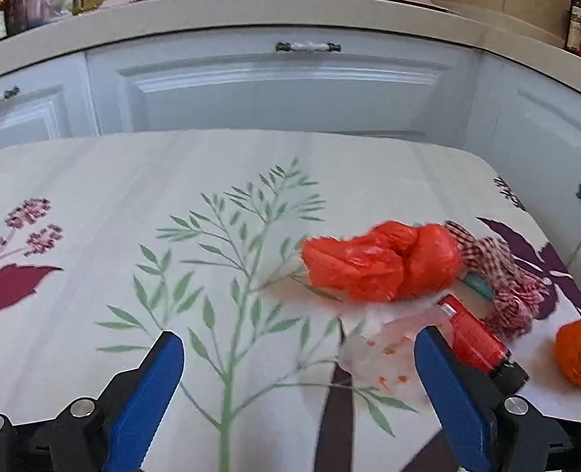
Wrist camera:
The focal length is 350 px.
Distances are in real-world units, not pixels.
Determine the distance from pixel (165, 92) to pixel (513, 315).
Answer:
604 millimeters
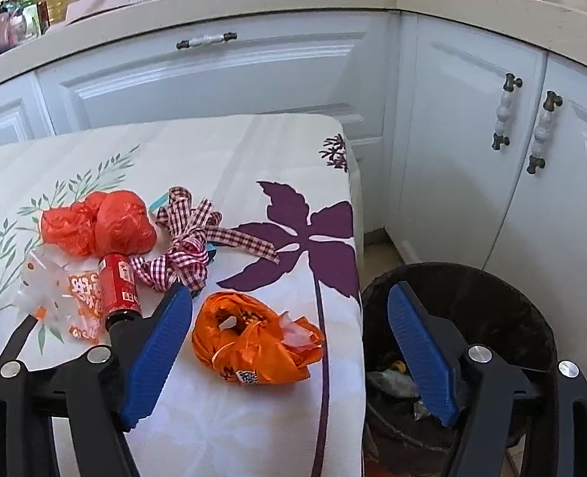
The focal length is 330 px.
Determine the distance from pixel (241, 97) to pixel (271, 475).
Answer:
668 millimeters
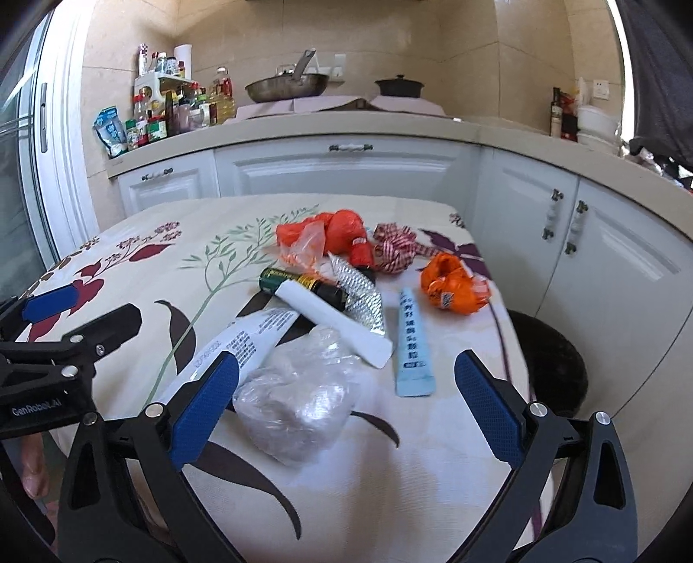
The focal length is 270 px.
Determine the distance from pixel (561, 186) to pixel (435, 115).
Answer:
469 millimeters
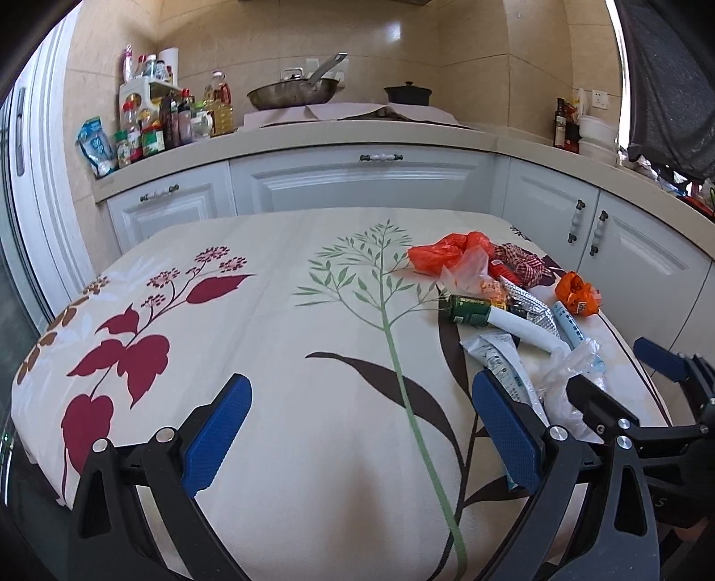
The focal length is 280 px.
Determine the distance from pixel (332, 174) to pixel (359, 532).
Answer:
722 millimeters
